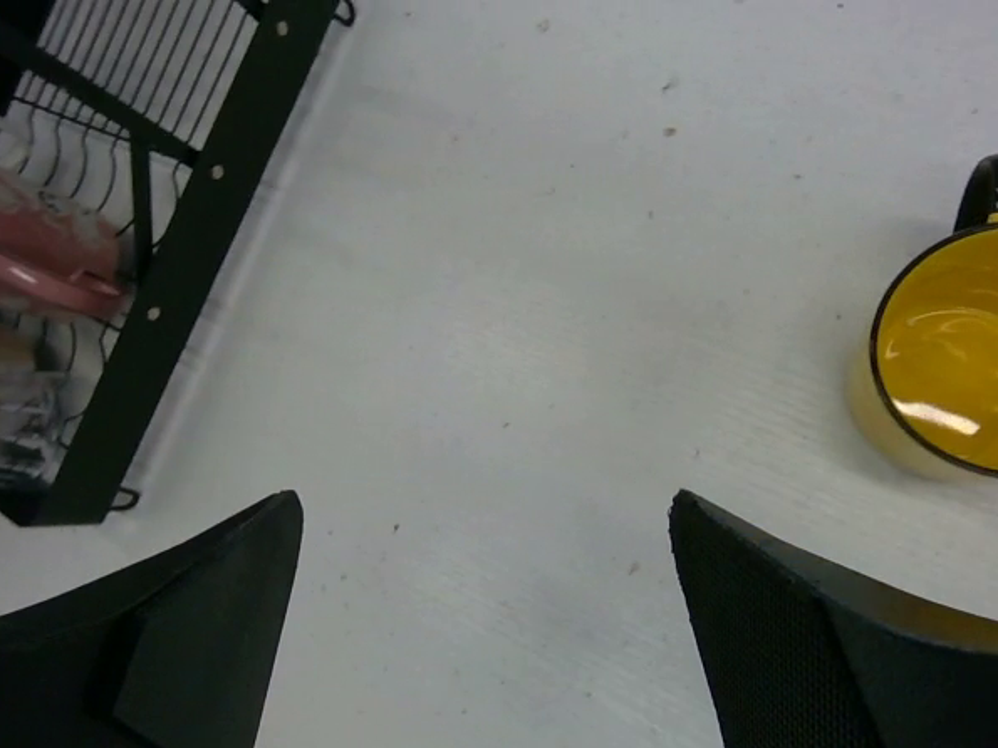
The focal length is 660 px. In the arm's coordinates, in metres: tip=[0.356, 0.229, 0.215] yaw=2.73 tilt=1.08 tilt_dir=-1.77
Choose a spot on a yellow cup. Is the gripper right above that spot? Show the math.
Yellow cup: at (945, 368)
Where the gripper would land: (629, 507)
Error right in the picture ≈ 0.143 m
Error up in the picture ≈ 0.060 m
Picture right, in the arm's axes = (cos(yaw), sin(yaw)) = (cos(2.73), sin(2.73)) = (-0.916, 0.400)
Picture up, in the arm's axes = (-sin(yaw), cos(yaw)) = (-0.400, -0.916)
Move = error right × picture right + error up × picture up = 0.143 × (-0.916, 0.400) + 0.060 × (-0.400, -0.916) = (-0.155, 0.002) m
New position = tip + move = (0.356, 0.229) + (-0.155, 0.002) = (0.201, 0.231) m
Distance to move = √((-0.155)² + 0.002²) = 0.155 m
Lined up (within 0.02 m)? 0.155 ≥ 0.02, so no
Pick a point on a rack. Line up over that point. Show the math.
Rack: at (190, 218)
Where the gripper would land: (629, 507)
Error right in the picture ≈ -0.243 m
Error up in the picture ≈ 0.171 m
Picture right, in the arm's axes = (cos(yaw), sin(yaw)) = (cos(2.73), sin(2.73)) = (-0.916, 0.400)
Picture up, in the arm's axes = (-sin(yaw), cos(yaw)) = (-0.400, -0.916)
Move = error right × picture right + error up × picture up = -0.243 × (-0.916, 0.400) + 0.171 × (-0.400, -0.916) = (0.154, -0.254) m
New position = tip + move = (0.356, 0.229) + (0.154, -0.254) = (0.510, -0.025) m
Distance to move = √(0.154² + (-0.254)²) = 0.297 m
Already lined up (within 0.02 m)? 0.297 ≥ 0.02, so no
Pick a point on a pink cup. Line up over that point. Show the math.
Pink cup: at (31, 252)
Where the gripper would land: (629, 507)
Error right in the picture ≈ -0.336 m
Error up in the picture ≈ 0.152 m
Picture right, in the arm's axes = (cos(yaw), sin(yaw)) = (cos(2.73), sin(2.73)) = (-0.916, 0.400)
Picture up, in the arm's axes = (-sin(yaw), cos(yaw)) = (-0.400, -0.916)
Move = error right × picture right + error up × picture up = -0.336 × (-0.916, 0.400) + 0.152 × (-0.400, -0.916) = (0.247, -0.274) m
New position = tip + move = (0.356, 0.229) + (0.247, -0.274) = (0.603, -0.045) m
Distance to move = √(0.247² + (-0.274)²) = 0.369 m
Already lined up (within 0.02 m)? 0.369 ≥ 0.02, so no
